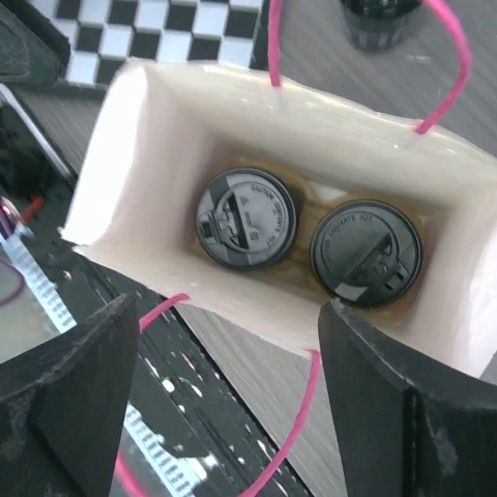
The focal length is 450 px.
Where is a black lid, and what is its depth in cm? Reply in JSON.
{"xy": [366, 247], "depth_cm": 36.1}
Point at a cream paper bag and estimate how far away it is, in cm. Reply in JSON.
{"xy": [198, 119], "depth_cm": 32.1}
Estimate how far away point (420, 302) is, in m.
0.334
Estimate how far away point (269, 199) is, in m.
0.374
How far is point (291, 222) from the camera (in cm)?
37.5
